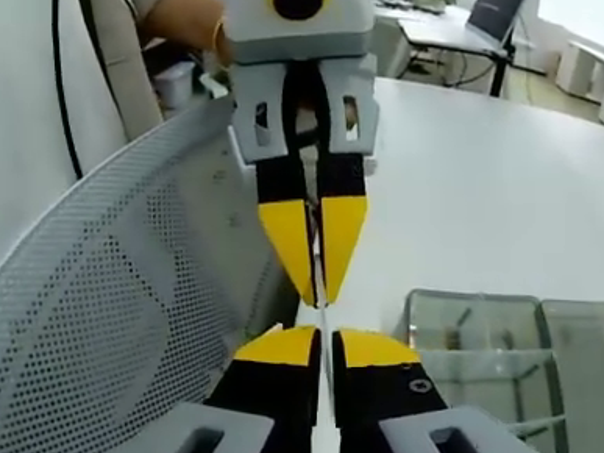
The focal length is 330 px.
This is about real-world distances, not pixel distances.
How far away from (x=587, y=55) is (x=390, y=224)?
15.528 ft

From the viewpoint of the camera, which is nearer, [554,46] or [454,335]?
[454,335]

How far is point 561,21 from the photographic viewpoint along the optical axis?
9.497ft

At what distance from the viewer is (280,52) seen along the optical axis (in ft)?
0.505

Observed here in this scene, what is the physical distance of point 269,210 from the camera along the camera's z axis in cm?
14.3

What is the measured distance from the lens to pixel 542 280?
0.914 ft

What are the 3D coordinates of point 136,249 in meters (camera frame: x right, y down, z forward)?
(-0.106, 0.017, 0.193)

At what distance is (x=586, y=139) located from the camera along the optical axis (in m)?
0.531

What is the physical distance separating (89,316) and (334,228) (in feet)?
0.487

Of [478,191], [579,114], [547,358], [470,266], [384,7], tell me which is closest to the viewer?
[547,358]

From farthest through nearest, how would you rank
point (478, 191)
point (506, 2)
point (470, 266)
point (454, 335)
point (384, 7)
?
1. point (384, 7)
2. point (506, 2)
3. point (478, 191)
4. point (470, 266)
5. point (454, 335)

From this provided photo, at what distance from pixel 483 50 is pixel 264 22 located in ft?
2.526

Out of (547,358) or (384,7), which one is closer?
(547,358)

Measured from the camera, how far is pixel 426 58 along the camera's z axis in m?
3.080

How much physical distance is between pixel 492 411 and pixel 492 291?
0.123 meters

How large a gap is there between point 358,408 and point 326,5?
152 mm

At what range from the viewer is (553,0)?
9.088 ft

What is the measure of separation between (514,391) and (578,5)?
5457mm

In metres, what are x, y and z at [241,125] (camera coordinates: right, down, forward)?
(-0.030, -0.049, 0.155)

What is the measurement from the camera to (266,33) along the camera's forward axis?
0.139 meters

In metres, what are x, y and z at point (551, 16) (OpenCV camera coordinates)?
(3.503, -2.833, 2.919)

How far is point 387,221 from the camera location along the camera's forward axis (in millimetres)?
353

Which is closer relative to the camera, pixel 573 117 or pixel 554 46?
pixel 573 117
